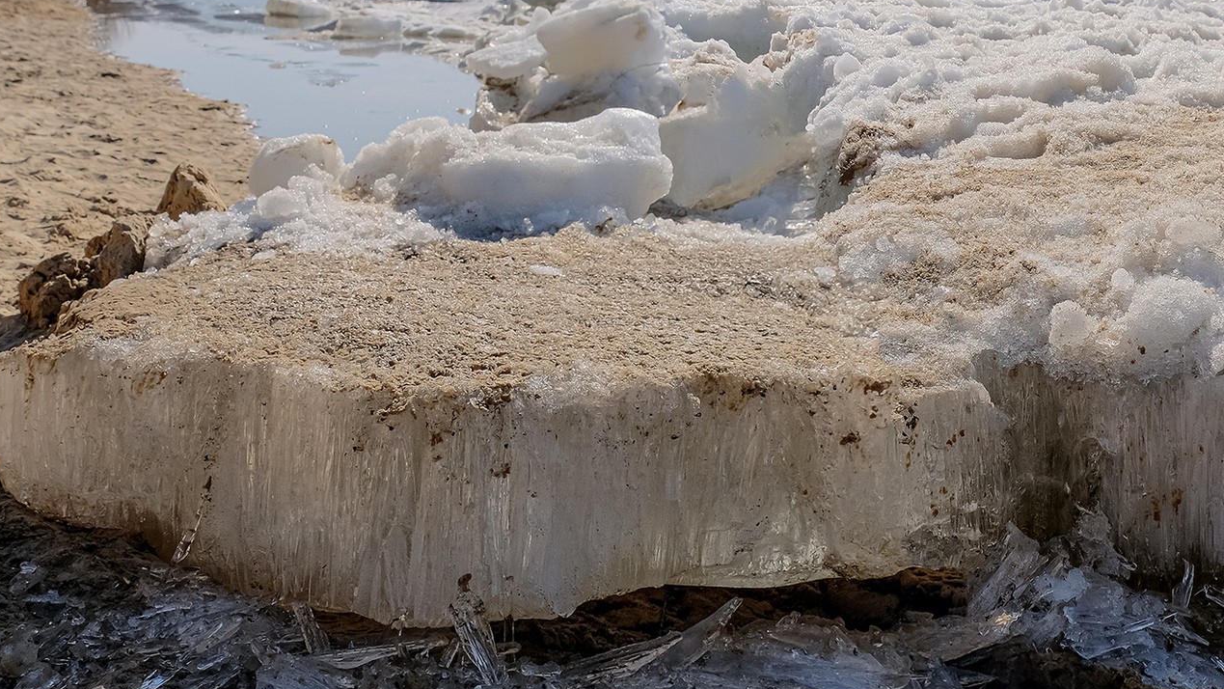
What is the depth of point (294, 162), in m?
4.016
